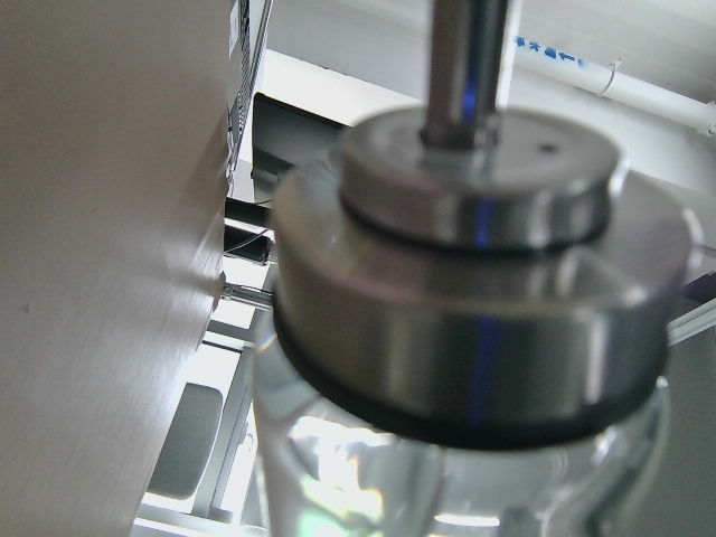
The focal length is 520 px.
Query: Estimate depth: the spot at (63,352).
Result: about 423 millimetres
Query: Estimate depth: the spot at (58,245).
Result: about 362 millimetres
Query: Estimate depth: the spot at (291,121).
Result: about 805 millimetres
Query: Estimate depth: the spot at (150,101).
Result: about 455 millimetres
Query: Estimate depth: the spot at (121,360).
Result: about 588 millimetres
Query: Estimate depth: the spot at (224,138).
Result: about 794 millimetres
